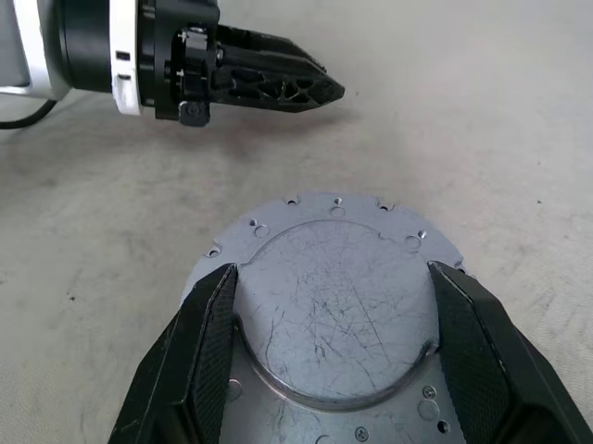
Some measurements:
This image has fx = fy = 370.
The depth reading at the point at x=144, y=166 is 21.6 cm.
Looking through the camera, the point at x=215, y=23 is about 16.2 cm away.
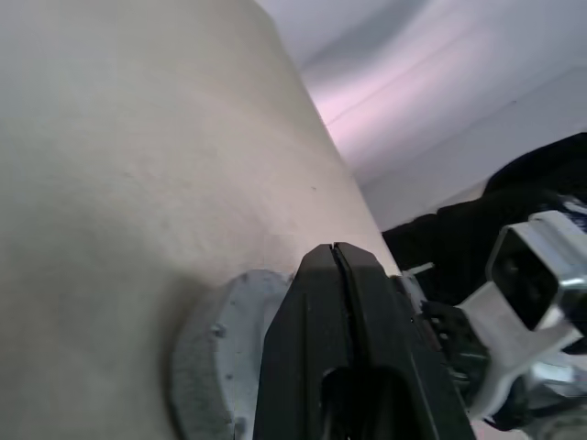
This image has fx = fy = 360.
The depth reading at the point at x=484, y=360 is 18.8 cm.
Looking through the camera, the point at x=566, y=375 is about 19.9 cm away.
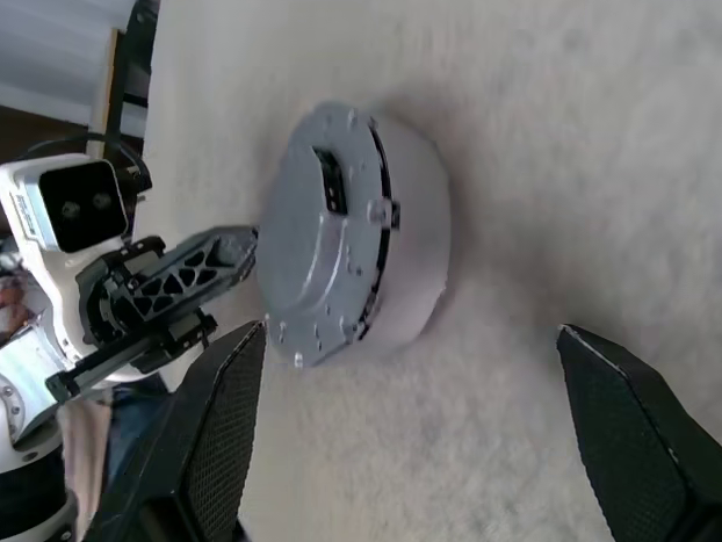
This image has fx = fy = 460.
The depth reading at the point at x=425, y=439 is 14.7 cm.
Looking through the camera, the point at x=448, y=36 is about 14.9 cm away.
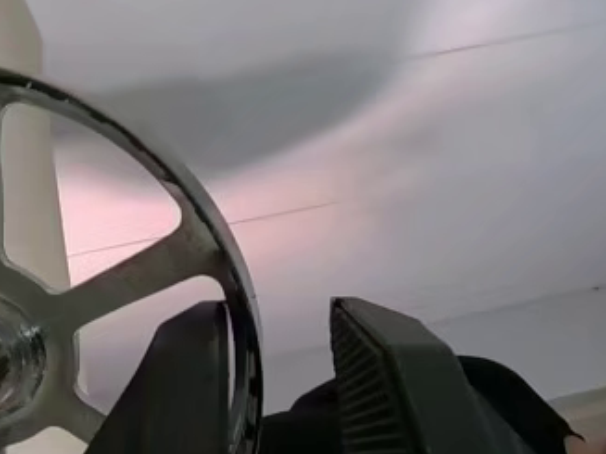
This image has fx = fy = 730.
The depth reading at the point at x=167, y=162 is 9.9 cm.
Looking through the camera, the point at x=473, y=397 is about 7.4 cm away.
